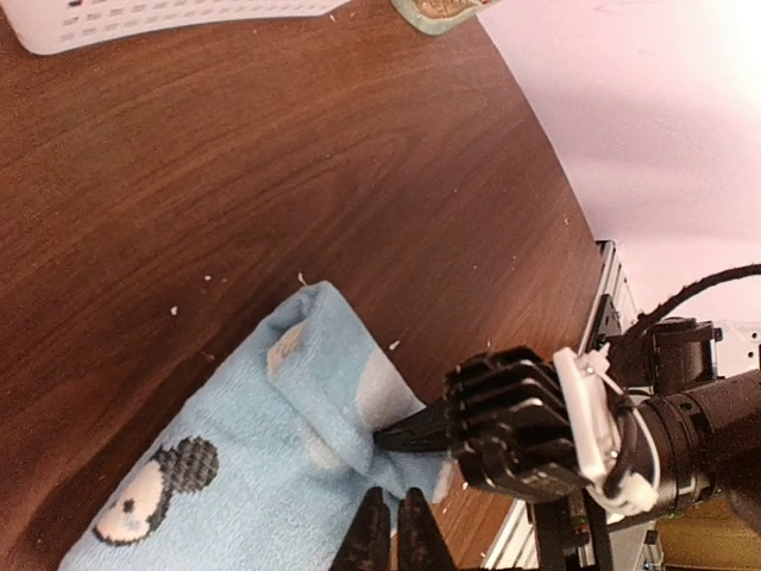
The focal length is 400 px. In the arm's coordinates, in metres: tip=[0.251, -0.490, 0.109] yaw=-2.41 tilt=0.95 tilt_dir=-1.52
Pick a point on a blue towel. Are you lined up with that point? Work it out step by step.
Blue towel: pixel (255, 481)
Going straight down, the gripper lands at: (269, 461)
Offset right in the picture ~ -0.006 m
Offset up in the picture ~ -0.008 m
Picture right, in the arm's axes = (cos(yaw), sin(yaw)) = (cos(-2.41), sin(-2.41)) = (-0.744, -0.668)
Picture up, in the arm's axes = (-sin(yaw), cos(yaw)) = (0.668, -0.744)
Move = offset right * picture right + offset up * picture up = -0.006 * (-0.744, -0.668) + (-0.008) * (0.668, -0.744) = (-0.001, 0.010) m
Goal = tip + move = (0.251, -0.490) + (-0.001, 0.010) = (0.250, -0.480) m
Distance to move = sqrt((-0.001)**2 + 0.010**2) = 0.010 m
Lined up (within 0.02 m)? 0.010 < 0.02, so yes
